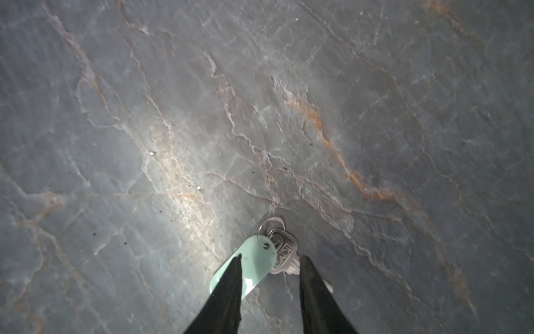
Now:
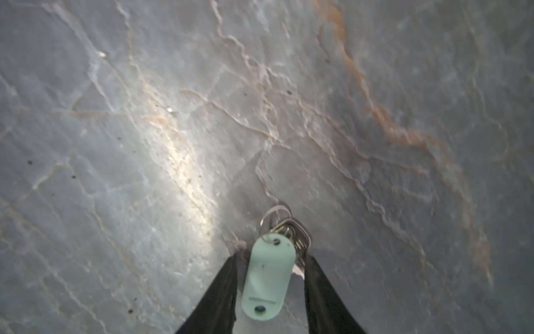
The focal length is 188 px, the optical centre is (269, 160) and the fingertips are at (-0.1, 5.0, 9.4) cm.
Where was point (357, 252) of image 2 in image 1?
[352, 291]
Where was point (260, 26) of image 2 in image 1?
[261, 126]
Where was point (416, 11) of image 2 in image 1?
[371, 106]
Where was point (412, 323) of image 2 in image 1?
out of view
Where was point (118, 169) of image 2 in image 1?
[158, 234]
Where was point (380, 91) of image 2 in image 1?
[353, 162]
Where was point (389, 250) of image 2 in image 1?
[380, 288]
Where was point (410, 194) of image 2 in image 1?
[389, 238]
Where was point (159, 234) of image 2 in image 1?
[189, 286]
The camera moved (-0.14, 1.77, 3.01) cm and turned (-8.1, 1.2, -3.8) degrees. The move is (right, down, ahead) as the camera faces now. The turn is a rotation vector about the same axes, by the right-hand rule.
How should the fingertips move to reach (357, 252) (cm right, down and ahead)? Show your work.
In image 1: (352, 291)
Lens distortion: small
Without the rotation = (352, 291) rotated by (8.1, -1.2, 3.8) degrees = (334, 258)
Disparity in x = 334 - 357 = -23 px
Pixels from centre = 334 - 269 = 65 px
Depth = (focal length × move right - pixels from centre × move ahead) / disparity = (188 × (-0.14) - 65 × 3.01) / (-23) = (-26.32 - 195.65) / (-23) = -221.97 / (-23) = 9.7 cm
Right of the camera ≈ 4.5 cm
Down from the camera ≈ 4.4 cm
From the fingertips = (right, down, depth) - fingertips = (4.5, 4.4, 9.7) - (-0.1, 5.0, 9.4) = (4.6, -0.6, 0.3) cm
Between the fingers? maybe
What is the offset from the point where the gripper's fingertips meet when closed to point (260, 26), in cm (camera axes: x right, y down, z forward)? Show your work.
In image 1: (261, 126)
Lens distortion: small
Without the rotation = (261, 126) rotated by (8.1, -1.2, 3.8) degrees = (260, 97)
Disparity in y = 97 - 26 = 71 px
Pixels from centre = 97 - 160 = -63 px
Depth = (focal length × move down - pixels from centre × move ahead) / disparity = (188 × 1.77 - (-63) × 3.01) / 71 = (332.76 - (-189.63)) / 71 = 522.39 / 71 = 7.4 cm
Right of the camera ≈ -0.4 cm
Down from the camera ≈ -4.9 cm
From the fingertips = (right, down, depth) - fingertips = (-0.4, -4.9, 7.4) - (-0.1, 5.0, 9.4) = (-0.3, -9.9, -2.0) cm
Between the fingers? no
